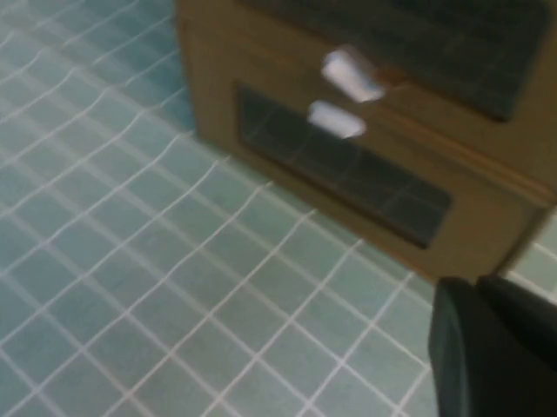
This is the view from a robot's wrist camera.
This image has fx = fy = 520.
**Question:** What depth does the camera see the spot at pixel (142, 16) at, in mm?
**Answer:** approximately 629 mm

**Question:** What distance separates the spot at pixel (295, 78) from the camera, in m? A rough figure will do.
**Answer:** approximately 0.37 m

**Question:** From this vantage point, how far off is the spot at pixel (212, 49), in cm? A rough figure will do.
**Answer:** approximately 41 cm

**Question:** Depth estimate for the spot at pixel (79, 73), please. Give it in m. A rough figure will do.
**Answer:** approximately 0.57 m

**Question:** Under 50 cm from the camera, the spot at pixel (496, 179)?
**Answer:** yes

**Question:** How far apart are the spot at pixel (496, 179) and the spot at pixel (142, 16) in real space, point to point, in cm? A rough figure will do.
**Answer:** approximately 48 cm

